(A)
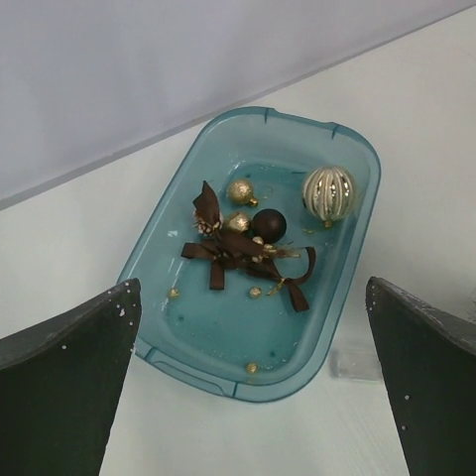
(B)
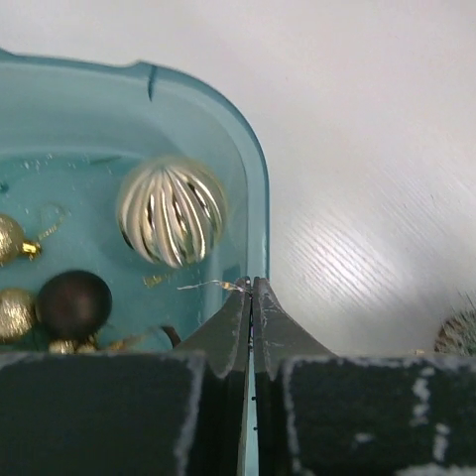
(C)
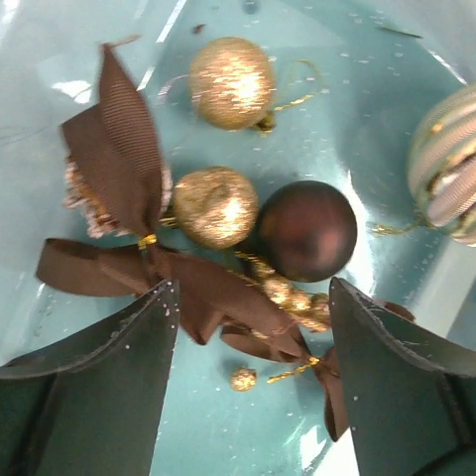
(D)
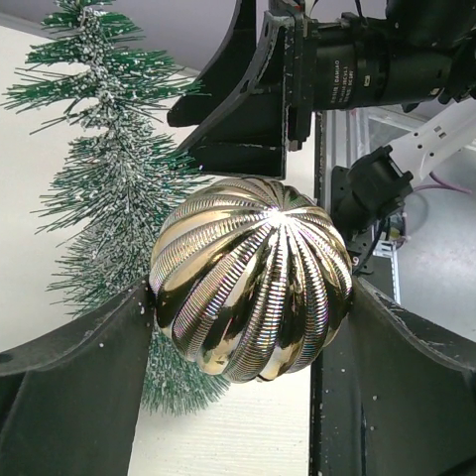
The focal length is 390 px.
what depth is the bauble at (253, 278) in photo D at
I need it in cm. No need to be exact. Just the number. 12
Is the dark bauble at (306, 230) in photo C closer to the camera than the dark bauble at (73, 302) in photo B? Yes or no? yes
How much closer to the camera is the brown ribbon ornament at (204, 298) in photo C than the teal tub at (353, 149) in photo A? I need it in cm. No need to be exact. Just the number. 34
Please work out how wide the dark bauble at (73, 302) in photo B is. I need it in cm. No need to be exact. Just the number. 5
